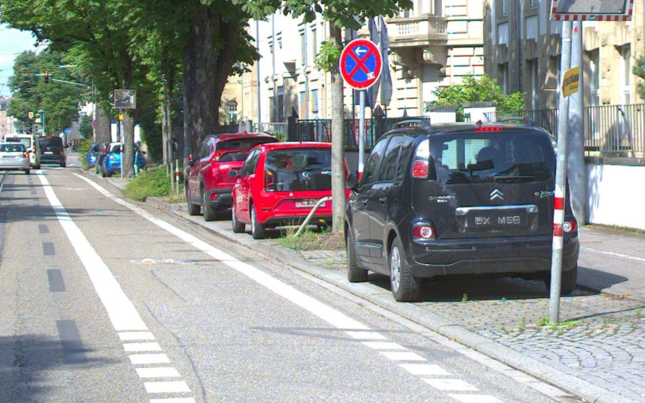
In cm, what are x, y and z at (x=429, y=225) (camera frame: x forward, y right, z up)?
(1661, 97, -22)

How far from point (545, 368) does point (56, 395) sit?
3.68 meters

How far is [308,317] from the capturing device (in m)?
16.3

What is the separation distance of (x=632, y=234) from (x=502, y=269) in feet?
31.8

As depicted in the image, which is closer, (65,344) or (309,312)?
(65,344)

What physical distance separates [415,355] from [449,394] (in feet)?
6.78

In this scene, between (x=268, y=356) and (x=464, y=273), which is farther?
(x=464, y=273)

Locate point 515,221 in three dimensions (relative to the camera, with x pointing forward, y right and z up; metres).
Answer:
(16.63, 1.76, -0.18)

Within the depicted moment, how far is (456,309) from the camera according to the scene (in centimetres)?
1680

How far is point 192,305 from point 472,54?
49981mm

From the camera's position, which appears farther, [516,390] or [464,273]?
[464,273]

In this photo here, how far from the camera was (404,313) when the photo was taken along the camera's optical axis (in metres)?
16.9

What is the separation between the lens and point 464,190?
16606mm

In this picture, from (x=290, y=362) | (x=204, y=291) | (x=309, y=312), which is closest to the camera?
(x=290, y=362)

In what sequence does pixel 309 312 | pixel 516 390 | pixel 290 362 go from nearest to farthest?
pixel 516 390 < pixel 290 362 < pixel 309 312

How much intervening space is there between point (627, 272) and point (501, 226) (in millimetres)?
3910

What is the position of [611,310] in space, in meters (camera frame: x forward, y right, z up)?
(16.22, 2.57, -0.97)

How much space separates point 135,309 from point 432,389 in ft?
18.2

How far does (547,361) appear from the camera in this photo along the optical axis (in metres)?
13.2

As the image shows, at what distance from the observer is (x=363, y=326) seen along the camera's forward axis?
15.6 m

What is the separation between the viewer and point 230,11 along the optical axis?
37767 millimetres

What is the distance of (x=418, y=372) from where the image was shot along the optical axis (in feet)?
40.9

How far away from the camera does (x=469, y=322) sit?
51.8ft
